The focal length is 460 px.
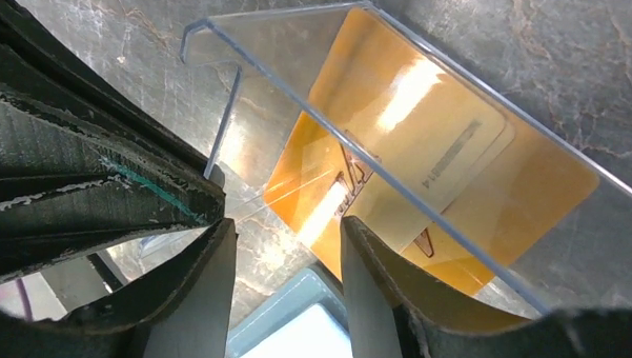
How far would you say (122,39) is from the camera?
0.711 feet

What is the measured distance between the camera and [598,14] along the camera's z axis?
102 millimetres

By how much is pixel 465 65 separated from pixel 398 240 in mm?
61

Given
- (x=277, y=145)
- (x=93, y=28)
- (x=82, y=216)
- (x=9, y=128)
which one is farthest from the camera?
(x=93, y=28)

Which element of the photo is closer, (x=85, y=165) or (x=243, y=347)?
(x=85, y=165)

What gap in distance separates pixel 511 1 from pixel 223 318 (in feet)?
0.352

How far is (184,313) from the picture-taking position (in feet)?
0.257

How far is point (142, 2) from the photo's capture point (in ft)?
0.645

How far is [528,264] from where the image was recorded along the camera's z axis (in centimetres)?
13.3

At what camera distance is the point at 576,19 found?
0.105 metres

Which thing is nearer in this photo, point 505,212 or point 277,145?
point 505,212

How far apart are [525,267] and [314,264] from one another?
0.273 ft

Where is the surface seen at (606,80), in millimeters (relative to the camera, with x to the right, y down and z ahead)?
(66, -22, 106)

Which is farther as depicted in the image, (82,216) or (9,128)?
(82,216)

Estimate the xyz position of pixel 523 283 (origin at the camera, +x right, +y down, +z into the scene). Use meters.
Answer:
(0.060, 0.030, 0.135)

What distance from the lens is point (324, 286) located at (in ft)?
0.626

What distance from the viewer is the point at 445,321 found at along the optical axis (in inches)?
2.68

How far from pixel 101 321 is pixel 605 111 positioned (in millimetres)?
113

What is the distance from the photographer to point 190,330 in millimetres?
83

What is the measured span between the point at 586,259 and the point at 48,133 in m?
0.142

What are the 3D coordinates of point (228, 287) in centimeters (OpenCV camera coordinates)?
(-2.5, 3.1, 13.0)

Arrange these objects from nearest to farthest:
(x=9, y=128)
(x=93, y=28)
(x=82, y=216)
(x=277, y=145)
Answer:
(x=9, y=128) → (x=82, y=216) → (x=277, y=145) → (x=93, y=28)

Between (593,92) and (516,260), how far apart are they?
0.051 metres
